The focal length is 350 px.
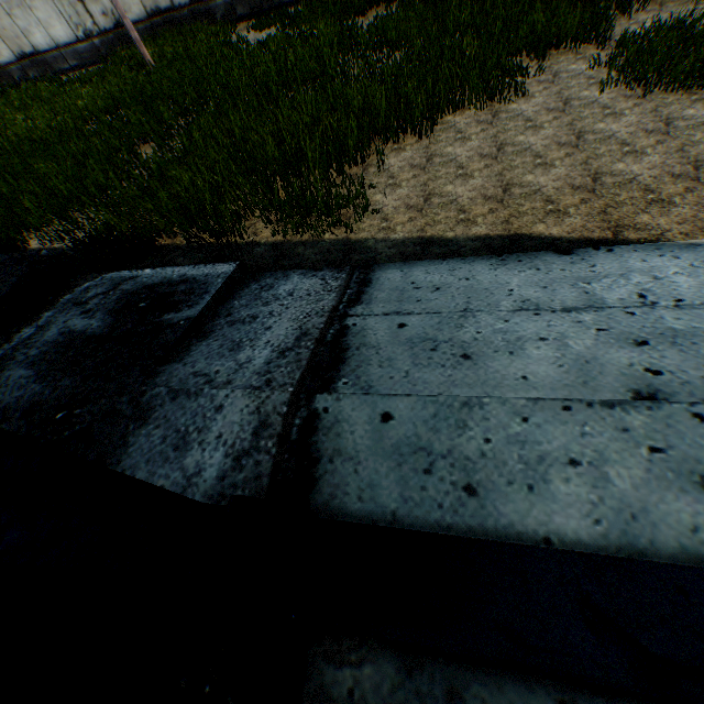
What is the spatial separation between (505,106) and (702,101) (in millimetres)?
2480

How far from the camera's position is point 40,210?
273 inches

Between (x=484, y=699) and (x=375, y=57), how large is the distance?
33.0 ft

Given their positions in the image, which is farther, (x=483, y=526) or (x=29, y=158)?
(x=29, y=158)

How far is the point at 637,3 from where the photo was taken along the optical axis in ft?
21.6

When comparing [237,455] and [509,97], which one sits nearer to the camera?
[237,455]

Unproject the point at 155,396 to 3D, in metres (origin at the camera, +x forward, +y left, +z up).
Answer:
(3.04, 1.70, -0.38)

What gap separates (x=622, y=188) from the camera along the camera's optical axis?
4.09m

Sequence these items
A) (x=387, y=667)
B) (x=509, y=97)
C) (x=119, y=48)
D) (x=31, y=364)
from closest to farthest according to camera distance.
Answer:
(x=387, y=667)
(x=31, y=364)
(x=509, y=97)
(x=119, y=48)

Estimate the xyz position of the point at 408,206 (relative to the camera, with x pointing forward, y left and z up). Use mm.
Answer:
(4832, -778, 2001)

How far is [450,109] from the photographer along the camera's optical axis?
6.08 meters

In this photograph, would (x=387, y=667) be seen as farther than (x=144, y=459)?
No

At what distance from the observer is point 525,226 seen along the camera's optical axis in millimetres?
4109

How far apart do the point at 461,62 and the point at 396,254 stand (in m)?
4.47

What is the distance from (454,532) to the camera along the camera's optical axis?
1963 millimetres

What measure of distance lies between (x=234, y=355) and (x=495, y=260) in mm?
2924

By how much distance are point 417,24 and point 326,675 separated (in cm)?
1154

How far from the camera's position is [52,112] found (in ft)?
35.9

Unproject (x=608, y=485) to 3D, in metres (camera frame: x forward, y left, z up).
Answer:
(1.92, -1.40, -0.73)

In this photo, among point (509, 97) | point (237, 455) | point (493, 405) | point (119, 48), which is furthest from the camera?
point (119, 48)

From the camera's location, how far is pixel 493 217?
14.2 feet

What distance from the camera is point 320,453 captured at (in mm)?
2404

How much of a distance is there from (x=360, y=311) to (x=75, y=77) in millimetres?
18975
